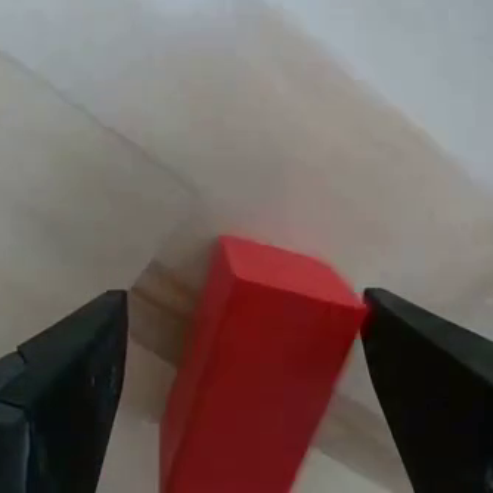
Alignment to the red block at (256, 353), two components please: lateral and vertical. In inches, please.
right 0.0 in, down 0.1 in
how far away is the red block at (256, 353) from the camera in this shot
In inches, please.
3.9 in
